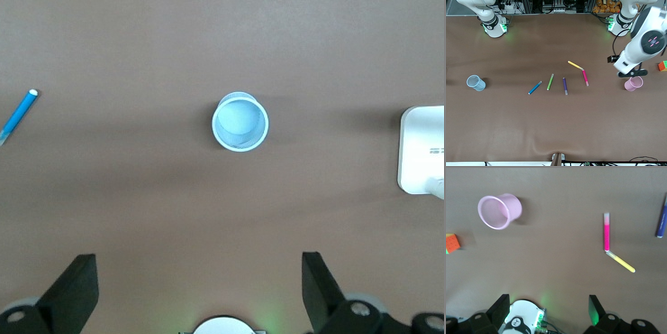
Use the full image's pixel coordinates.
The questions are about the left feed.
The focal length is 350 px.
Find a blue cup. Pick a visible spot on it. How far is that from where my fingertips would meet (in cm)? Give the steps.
Where the fingertips would meet: pixel (199, 258), depth ≈ 16.4 cm
Blue cup: pixel (238, 121), depth ≈ 65.2 cm
Ahead = object depth - fingertip depth = 65.2 - 16.4 = 48.8 cm
Right of the fingertips ≈ 4.1 cm
Down from the fingertips ≈ -7.8 cm
Straight-line distance = √(ahead² + right² + down²) = √(48.8² + 4.1² + (-7.8)²) = 49.6 cm
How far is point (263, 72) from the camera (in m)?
0.641
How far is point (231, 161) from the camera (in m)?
0.674
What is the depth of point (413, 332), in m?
0.097
